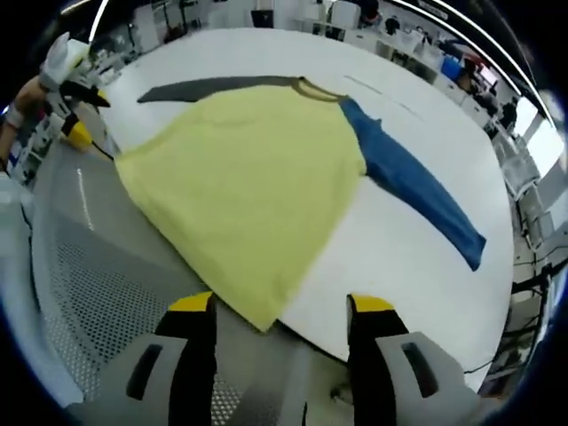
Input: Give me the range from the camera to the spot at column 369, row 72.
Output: I'd say 47.7 centimetres.
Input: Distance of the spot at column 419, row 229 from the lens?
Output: Depth: 22.0 centimetres.
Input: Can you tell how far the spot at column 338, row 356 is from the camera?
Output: Around 15.2 centimetres.
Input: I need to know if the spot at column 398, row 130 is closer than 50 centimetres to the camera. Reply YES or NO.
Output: YES
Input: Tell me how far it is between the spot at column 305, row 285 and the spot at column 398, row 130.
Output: That's roughly 36.5 centimetres.
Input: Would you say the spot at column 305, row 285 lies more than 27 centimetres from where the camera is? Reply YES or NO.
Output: NO
